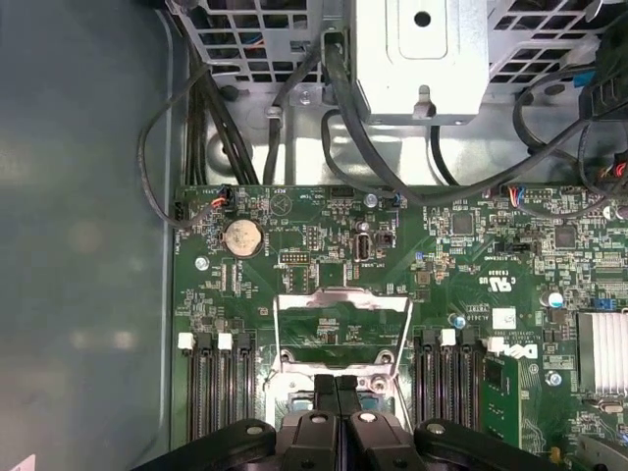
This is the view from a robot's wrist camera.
Would you say the point at (37, 206) or the point at (411, 38) is farther from the camera?
A: the point at (411, 38)
B: the point at (37, 206)
A
what is distance of the point at (259, 254) to the camera
A: 12.2 cm
B: 21.9 cm
B
how far away is the point at (443, 160) from the camera in this shot
A: 14.0 cm
B: 22.3 cm
C: 35.4 cm
B
Could you check if the point at (383, 292) is closer to the camera than 12 cm?
A: No
B: Yes
A
Let me know the depth of the point at (325, 79).
A: 75.4 cm
B: 33.9 cm
C: 22.7 cm
D: 50.6 cm
C
